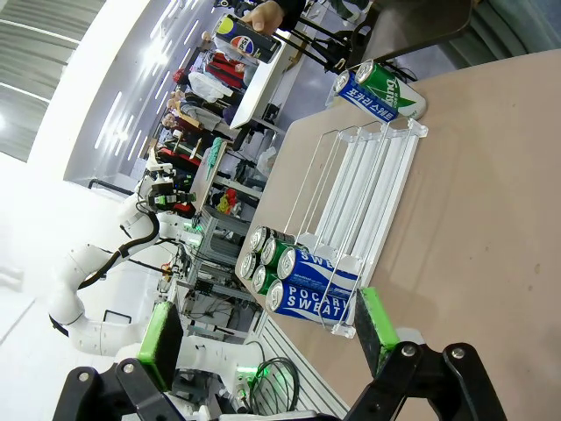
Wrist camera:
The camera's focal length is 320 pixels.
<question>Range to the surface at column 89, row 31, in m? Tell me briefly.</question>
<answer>Maybe 3.20 metres.</answer>
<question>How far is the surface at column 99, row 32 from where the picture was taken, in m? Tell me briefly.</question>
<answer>Close to 3.27 metres.</answer>
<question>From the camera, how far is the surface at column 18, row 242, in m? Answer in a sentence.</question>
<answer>It's roughly 3.00 metres from the lens.</answer>
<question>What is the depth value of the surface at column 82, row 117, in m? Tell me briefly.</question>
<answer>Roughly 3.36 metres.</answer>
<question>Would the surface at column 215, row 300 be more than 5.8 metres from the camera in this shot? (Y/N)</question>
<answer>N</answer>
